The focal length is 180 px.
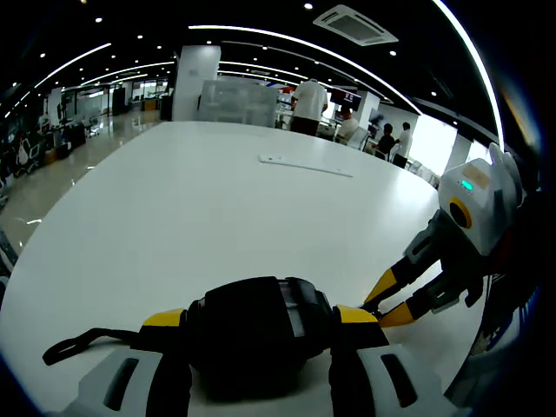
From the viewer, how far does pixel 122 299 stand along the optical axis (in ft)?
0.416

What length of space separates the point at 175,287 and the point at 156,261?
42 mm

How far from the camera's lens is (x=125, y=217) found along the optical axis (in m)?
0.216

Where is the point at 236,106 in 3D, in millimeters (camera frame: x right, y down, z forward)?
(-219, -738, 1036)

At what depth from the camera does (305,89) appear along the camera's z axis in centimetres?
203.1

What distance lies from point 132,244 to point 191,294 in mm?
109

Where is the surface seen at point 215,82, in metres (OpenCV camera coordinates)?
(-0.362, -0.914, 0.944)

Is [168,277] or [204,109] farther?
[204,109]

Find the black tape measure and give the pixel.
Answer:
(261, 334)

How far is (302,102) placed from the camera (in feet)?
6.979

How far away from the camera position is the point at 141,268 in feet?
0.537

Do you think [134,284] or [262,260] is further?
[262,260]

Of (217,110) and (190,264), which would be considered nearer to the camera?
(190,264)

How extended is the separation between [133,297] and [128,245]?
0.258 feet

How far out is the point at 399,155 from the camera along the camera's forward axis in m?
2.977

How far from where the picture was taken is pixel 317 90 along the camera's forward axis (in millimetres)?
1997

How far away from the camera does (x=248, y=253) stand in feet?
0.713

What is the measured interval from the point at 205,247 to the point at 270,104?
1162mm
